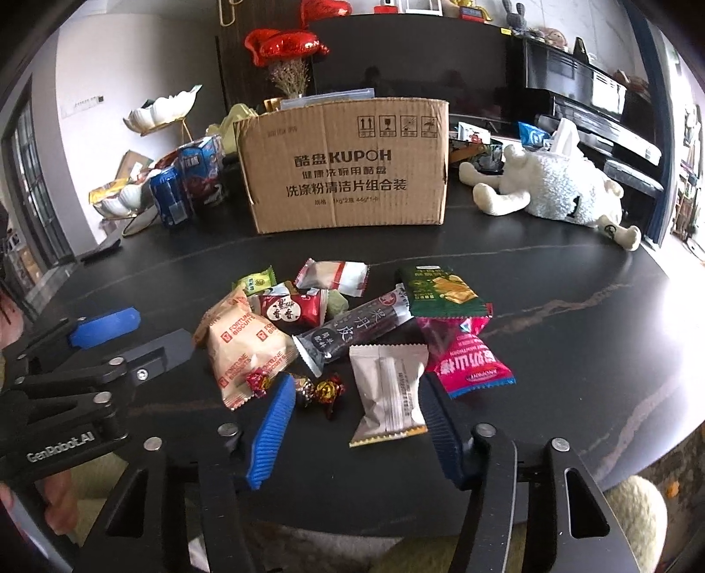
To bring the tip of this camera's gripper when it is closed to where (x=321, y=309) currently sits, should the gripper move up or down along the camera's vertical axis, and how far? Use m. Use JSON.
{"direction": "up", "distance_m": 0.032}

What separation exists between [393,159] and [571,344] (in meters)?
0.25

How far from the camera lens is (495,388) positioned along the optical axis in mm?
159

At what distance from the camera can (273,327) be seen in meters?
0.19

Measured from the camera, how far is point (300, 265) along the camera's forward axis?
275 millimetres

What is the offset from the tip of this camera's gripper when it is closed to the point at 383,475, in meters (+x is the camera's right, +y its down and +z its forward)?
(0.014, 0.058, -0.001)

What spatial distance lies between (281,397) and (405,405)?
6.5 centimetres

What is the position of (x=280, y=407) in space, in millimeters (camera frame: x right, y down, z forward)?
(-29, 40, 96)

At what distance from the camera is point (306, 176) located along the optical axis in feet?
0.90

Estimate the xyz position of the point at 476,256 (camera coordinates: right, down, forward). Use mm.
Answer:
(127, -49, 265)

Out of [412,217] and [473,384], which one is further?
[412,217]

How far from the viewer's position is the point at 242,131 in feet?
0.77

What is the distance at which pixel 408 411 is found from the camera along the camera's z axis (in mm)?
130

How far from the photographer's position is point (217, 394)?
0.560 feet

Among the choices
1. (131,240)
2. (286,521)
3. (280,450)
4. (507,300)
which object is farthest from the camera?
(131,240)

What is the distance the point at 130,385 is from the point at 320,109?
275 millimetres

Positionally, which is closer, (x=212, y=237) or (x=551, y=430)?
(x=551, y=430)

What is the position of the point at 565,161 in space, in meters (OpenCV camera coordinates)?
(0.318, -0.216, 0.278)

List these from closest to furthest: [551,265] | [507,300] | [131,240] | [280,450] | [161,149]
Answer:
[280,450], [507,300], [551,265], [131,240], [161,149]

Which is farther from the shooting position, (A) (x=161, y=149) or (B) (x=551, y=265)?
(A) (x=161, y=149)

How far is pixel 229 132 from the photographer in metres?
0.46

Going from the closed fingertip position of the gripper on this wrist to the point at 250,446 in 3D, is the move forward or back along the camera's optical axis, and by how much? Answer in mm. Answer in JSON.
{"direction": "back", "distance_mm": 61}

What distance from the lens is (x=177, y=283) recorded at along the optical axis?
277 mm

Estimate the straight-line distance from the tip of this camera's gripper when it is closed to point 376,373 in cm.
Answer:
2.8

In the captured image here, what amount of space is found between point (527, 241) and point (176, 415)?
0.40m

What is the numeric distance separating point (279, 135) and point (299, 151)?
0.099 feet

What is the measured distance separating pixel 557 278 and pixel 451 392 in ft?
0.65
